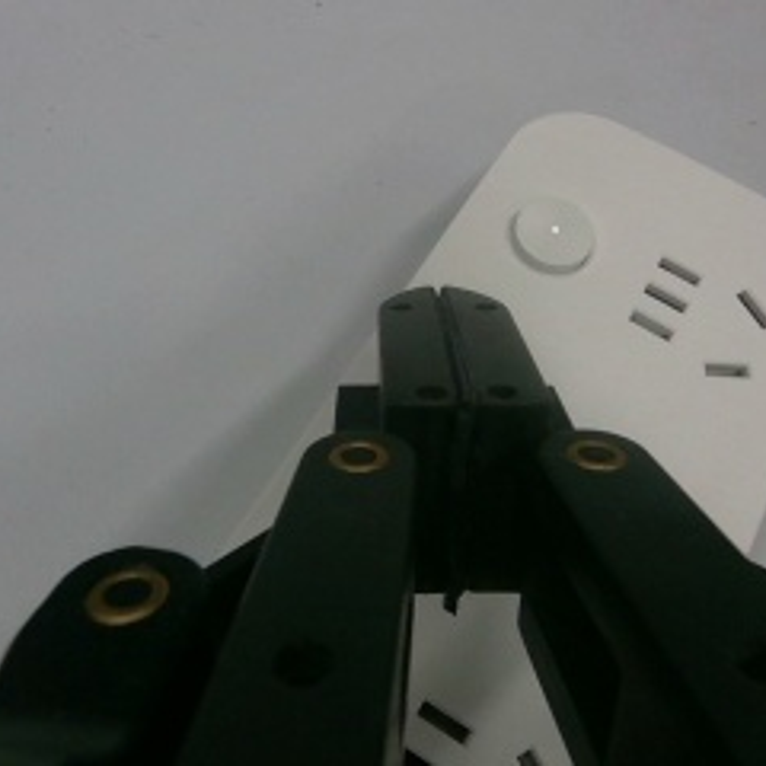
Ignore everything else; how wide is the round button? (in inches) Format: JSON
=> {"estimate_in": 0.6}
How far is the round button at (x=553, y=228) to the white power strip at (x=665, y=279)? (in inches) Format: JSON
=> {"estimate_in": 0.9}
